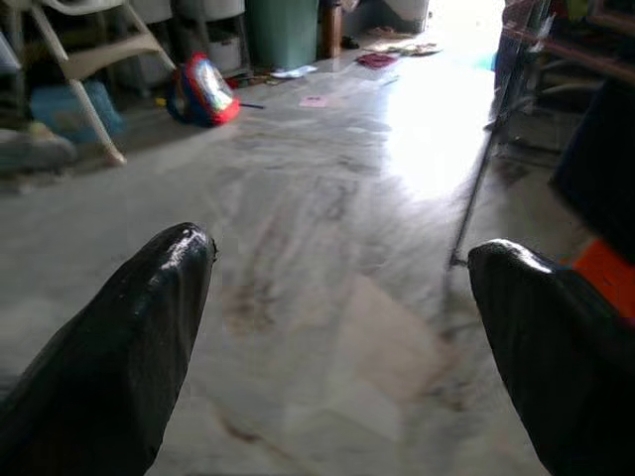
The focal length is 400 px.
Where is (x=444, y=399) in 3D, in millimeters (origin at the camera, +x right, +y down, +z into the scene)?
(263, 340, 832)

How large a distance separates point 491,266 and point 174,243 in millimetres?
69

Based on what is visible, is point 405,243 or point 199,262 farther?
point 405,243

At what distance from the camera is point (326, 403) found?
0.830m

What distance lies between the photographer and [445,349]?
0.908m

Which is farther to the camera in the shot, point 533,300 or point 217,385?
point 217,385

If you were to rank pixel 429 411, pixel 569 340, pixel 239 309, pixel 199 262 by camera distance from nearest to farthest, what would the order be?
pixel 569 340, pixel 199 262, pixel 429 411, pixel 239 309

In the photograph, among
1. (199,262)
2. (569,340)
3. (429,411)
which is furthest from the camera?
(429,411)

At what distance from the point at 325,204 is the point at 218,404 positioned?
69.5 cm

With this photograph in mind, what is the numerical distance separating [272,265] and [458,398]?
1.840 ft

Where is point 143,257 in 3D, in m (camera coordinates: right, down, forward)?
(-0.034, 0.004, 0.078)

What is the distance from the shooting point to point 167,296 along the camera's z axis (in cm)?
7.4

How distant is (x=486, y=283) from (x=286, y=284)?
977 mm

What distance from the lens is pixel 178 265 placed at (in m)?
0.079

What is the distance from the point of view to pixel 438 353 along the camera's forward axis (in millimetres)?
900

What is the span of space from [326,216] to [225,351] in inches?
21.07

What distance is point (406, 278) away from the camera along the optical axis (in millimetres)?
1070

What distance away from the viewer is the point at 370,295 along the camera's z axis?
3.373 feet

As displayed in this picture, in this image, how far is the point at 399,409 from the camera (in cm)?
82.0

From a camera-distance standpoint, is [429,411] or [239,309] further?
[239,309]

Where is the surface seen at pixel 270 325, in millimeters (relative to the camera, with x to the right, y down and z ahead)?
(-112, 216, 958)

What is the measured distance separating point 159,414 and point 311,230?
3.762ft

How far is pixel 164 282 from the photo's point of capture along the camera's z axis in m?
0.073
